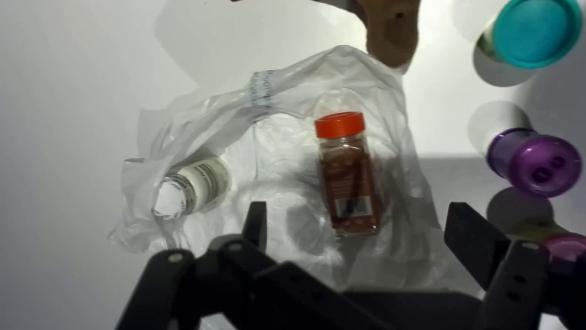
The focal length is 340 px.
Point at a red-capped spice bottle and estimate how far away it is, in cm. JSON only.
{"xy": [350, 183], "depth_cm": 28.6}
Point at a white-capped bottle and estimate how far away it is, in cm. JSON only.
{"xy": [203, 180], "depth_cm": 30.9}
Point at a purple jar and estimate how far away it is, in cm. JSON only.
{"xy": [533, 162], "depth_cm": 23.8}
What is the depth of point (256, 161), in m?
0.34
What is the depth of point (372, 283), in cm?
30.3
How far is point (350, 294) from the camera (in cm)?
9.9
